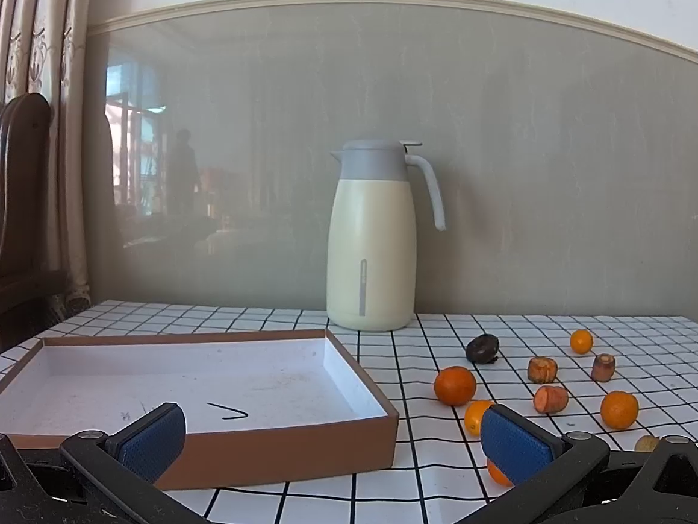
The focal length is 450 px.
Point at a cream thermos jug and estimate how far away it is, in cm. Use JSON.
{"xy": [371, 251], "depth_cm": 61.7}
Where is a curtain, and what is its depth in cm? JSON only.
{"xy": [52, 3], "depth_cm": 61.3}
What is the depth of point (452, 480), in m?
0.303
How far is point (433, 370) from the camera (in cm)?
51.3
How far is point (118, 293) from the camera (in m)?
0.808
